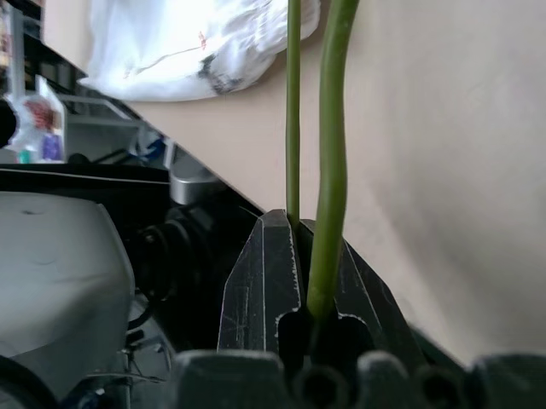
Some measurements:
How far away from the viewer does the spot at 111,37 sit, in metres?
0.323 m.
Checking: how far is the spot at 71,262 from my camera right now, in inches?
10.7 in.
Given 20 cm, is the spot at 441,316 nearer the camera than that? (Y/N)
Y.
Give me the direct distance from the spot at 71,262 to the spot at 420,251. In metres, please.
0.266 m.
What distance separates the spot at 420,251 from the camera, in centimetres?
11.6 cm.
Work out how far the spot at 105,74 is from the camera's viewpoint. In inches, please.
12.9 in.
